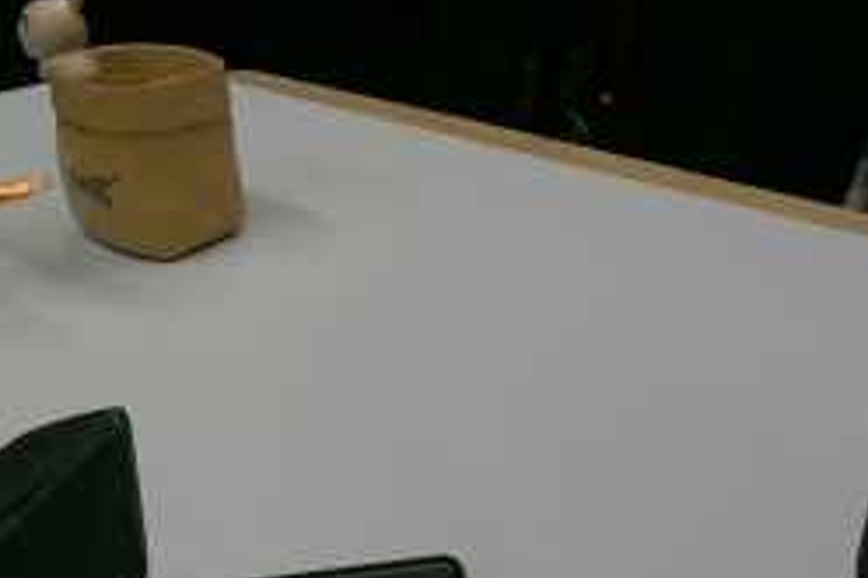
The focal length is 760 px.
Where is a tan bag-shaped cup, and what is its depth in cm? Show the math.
Location: (148, 155)
Endpoints: (59, 164), (232, 138)
Apparent size = √((232 - 59)² + (164 - 138)²) = 175 px
Actual size ≈ 7.7 cm
Depth = focal length × actual size / apparent size = 760 × 7.7 / 175 = 33.4 cm
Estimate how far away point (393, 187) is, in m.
0.421
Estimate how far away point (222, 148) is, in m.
0.337
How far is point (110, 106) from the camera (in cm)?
30.4
